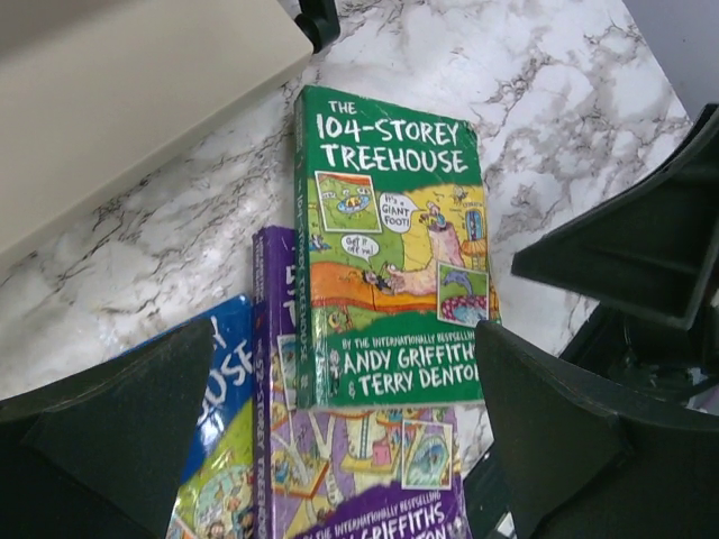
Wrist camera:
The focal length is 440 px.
**For reaching the purple book @ column 348, row 474, does the green book @ column 396, row 291 go up or down in the picture?
(A) down (B) up**
A

**Is the green book @ column 396, row 291 located right or left of the gripper in the camera view?
(A) left (B) right**
B

